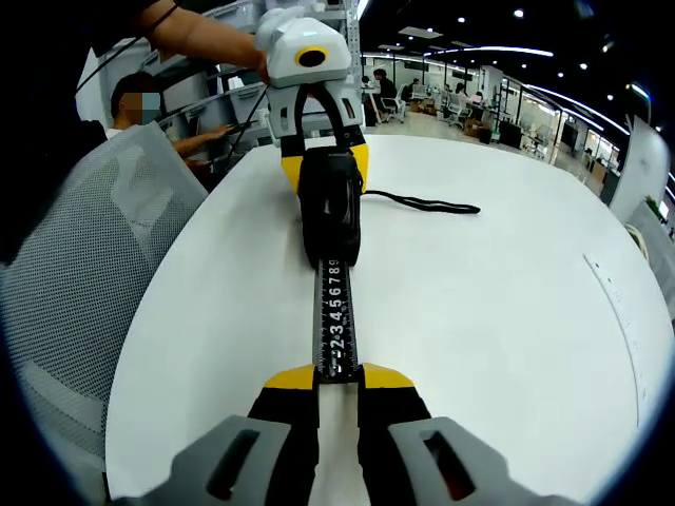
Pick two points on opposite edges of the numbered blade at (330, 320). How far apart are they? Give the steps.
Actual size ≈ 2.4 cm
Opposite edges: (314, 320), (352, 320)
Size in pixels = 352 − 314 = 38 px
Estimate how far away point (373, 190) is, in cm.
27.5
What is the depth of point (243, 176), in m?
0.348
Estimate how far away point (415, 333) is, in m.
0.140
